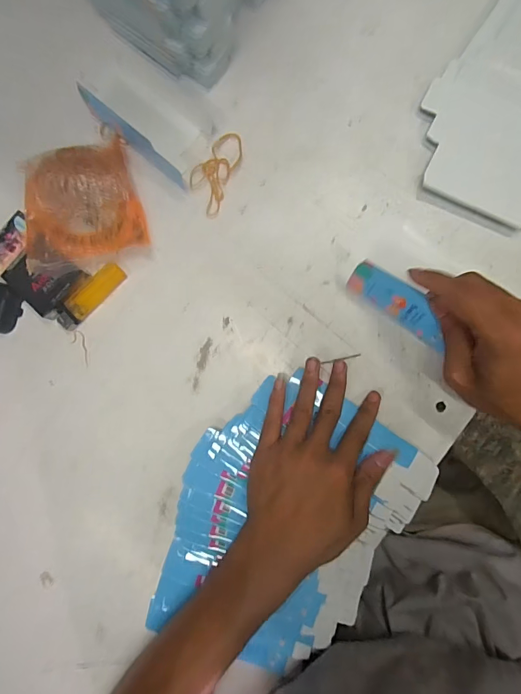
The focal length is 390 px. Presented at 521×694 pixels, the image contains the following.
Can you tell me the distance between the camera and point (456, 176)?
1.172 ft

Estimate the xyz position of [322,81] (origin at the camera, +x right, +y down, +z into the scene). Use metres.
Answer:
(0.061, -0.263, 0.386)

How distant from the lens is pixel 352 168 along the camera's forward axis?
1.245 feet

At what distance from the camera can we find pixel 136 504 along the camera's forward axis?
382mm

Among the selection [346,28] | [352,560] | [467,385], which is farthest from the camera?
[346,28]

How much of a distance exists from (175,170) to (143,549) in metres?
0.371

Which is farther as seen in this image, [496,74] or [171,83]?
[171,83]

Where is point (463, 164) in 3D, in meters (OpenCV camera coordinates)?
(0.185, -0.167, 0.357)

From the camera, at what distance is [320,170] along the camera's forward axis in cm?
38.4

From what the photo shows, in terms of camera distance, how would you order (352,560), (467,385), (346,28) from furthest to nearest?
(346,28), (352,560), (467,385)

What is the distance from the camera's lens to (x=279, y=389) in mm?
347

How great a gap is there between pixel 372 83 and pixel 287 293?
0.220 m

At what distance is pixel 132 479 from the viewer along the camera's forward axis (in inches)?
15.21

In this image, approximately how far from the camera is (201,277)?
391mm

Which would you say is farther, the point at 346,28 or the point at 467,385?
the point at 346,28

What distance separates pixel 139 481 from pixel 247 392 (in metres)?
0.139

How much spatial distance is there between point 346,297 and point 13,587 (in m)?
0.440

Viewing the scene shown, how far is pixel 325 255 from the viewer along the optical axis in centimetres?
37.7

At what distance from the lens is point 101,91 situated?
1.316 ft

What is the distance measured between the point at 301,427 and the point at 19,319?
0.307 meters

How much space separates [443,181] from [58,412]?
17.06 inches

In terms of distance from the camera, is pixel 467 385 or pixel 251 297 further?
pixel 251 297

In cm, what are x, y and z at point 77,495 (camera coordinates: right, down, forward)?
(-18.4, 14.9, 39.3)
